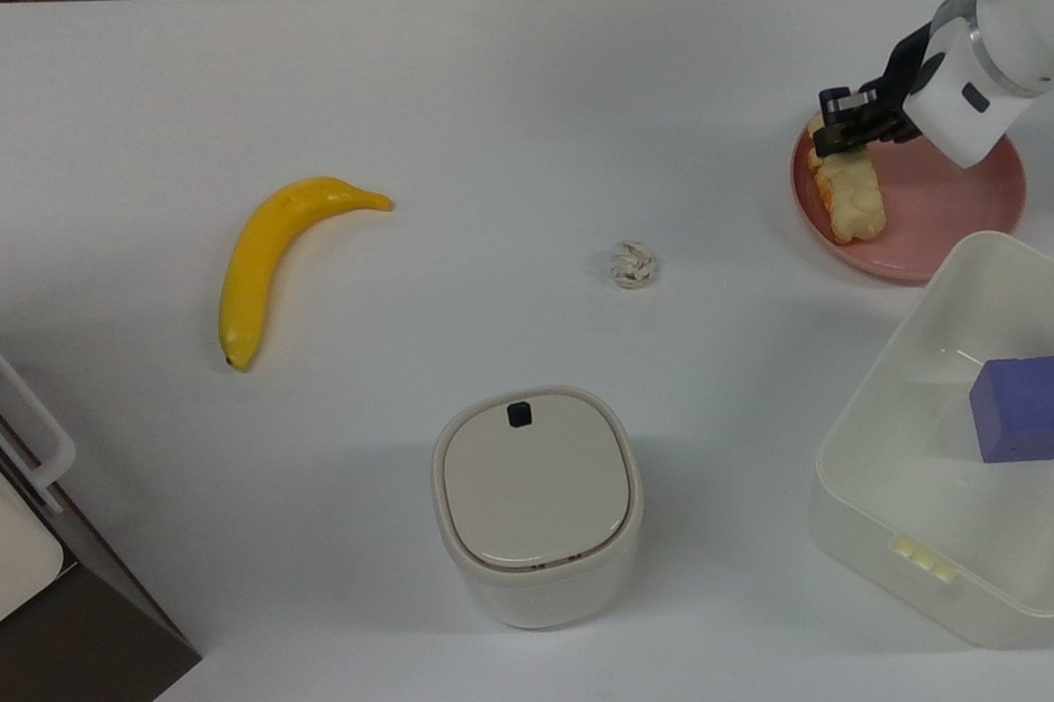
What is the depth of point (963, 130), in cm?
76.4
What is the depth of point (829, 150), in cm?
95.6
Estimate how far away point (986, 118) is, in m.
0.769
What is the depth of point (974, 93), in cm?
76.4
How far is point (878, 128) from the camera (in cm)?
88.6
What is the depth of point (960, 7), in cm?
76.8
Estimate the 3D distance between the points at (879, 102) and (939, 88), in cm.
10.2
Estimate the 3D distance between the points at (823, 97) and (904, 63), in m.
0.069
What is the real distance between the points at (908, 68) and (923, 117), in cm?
7.9
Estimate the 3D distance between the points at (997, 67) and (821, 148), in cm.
21.8
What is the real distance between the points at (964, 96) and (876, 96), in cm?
10.4
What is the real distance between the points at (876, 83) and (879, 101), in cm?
1.3
